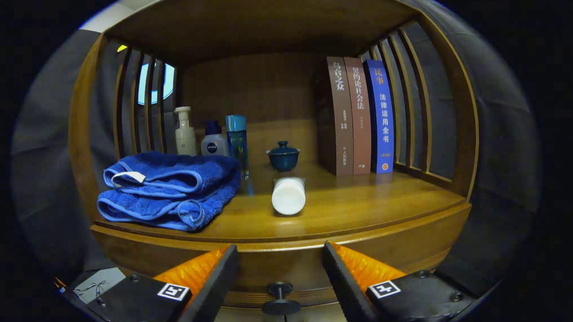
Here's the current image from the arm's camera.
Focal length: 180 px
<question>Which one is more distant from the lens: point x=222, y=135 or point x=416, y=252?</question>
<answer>point x=222, y=135</answer>
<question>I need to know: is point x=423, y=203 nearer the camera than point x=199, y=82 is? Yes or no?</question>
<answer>yes</answer>
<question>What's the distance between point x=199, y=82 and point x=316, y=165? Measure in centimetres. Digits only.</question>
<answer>41.6</answer>
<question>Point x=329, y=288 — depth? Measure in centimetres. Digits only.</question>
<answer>13.7</answer>
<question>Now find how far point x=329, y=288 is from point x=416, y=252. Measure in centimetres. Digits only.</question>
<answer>11.0</answer>
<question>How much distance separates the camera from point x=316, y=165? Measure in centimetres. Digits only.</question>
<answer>44.1</answer>
